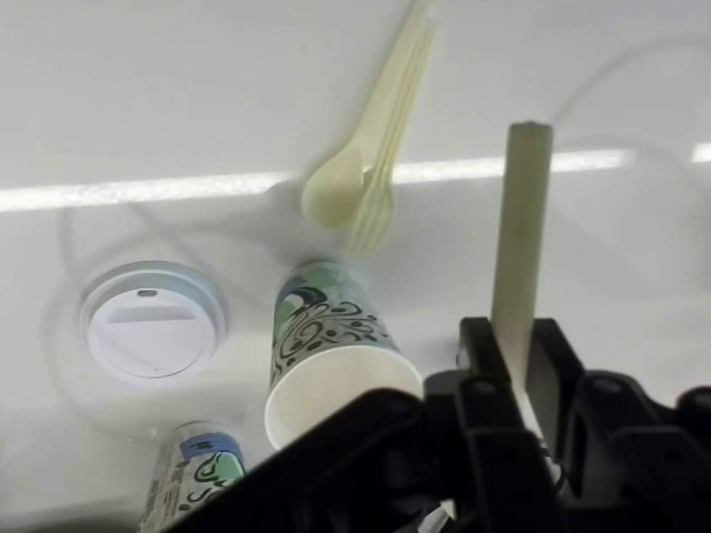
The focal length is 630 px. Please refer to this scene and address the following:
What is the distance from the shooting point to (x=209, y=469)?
0.43 metres

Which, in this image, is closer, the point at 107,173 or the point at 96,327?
the point at 107,173

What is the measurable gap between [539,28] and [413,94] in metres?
0.08

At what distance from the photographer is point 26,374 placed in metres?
0.42

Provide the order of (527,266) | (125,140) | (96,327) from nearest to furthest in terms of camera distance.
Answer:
(527,266)
(125,140)
(96,327)

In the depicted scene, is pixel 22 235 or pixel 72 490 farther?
pixel 72 490

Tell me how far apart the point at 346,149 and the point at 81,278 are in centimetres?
18.0

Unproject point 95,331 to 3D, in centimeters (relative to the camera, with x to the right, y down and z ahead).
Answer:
(-15.8, 4.0, 39.7)

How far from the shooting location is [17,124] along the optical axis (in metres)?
0.35

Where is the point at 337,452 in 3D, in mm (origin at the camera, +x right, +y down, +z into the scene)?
(-3, 31, 105)

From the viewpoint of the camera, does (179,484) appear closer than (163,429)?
Yes

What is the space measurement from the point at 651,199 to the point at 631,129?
6.0 centimetres

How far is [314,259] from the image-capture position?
0.42m

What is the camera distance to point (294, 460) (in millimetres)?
103

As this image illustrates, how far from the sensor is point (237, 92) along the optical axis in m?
0.36

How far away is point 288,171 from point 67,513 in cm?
32.1

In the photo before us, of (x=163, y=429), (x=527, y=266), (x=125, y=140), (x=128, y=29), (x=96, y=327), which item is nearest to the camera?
(x=527, y=266)

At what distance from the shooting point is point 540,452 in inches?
3.79

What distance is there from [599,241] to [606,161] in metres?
0.06

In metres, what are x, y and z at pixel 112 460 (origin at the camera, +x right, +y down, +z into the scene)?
(-0.178, 0.143, 0.473)

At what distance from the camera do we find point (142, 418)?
45.7cm

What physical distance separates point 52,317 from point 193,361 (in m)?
0.09

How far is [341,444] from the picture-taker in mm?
107
